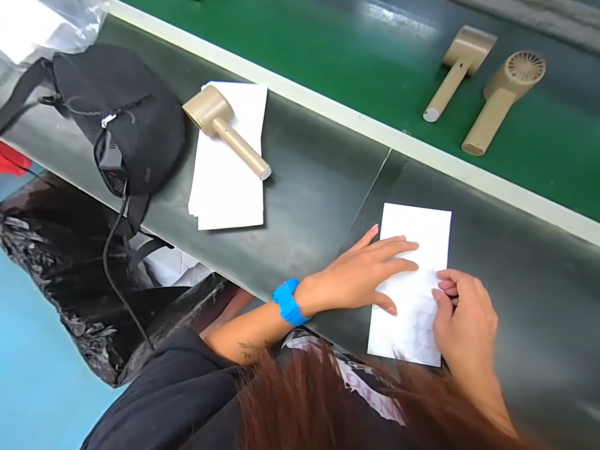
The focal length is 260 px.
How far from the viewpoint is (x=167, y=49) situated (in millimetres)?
475

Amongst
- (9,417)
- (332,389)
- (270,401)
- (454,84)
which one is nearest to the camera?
(270,401)

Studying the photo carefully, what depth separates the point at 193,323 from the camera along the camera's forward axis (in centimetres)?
52.2

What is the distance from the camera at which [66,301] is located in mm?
541

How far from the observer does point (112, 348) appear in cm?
50.6

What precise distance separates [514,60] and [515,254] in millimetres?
290

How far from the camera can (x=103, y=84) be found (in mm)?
404

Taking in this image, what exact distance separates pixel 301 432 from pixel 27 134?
0.647 metres

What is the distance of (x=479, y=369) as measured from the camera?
0.303 m

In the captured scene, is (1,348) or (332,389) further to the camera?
(1,348)

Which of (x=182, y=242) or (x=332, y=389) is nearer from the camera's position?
(x=332, y=389)

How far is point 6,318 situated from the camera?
3.833 ft

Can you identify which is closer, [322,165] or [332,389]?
[332,389]

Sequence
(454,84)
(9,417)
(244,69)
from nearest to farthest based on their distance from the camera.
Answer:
(454,84) → (244,69) → (9,417)

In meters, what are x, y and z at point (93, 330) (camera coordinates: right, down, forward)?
(-0.404, 0.207, 0.518)

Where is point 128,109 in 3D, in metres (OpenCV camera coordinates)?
(-0.258, -0.174, 0.397)

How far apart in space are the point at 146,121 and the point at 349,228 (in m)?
0.358

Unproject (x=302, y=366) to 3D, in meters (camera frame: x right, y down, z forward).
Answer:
(0.002, 0.137, 0.256)

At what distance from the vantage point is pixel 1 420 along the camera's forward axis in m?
1.117

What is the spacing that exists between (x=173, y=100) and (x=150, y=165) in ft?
0.369

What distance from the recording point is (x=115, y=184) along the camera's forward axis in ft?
1.327

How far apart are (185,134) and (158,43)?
19.3 cm

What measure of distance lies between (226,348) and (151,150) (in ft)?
1.064
